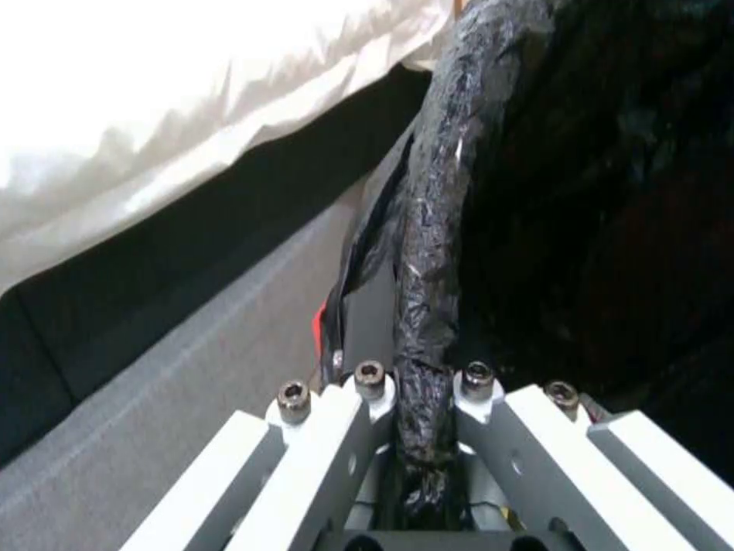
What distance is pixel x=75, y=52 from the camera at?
Roughly 0.251 m.
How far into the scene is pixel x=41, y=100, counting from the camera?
Roughly 0.237 m.
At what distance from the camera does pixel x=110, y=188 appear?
Roughly 0.284 m.
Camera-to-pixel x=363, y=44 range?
Roughly 0.494 m.
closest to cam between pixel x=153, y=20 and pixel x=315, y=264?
Pixel x=153, y=20.
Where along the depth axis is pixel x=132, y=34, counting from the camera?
Roughly 0.277 m.
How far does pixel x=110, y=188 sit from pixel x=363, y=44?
Roughly 0.333 m.
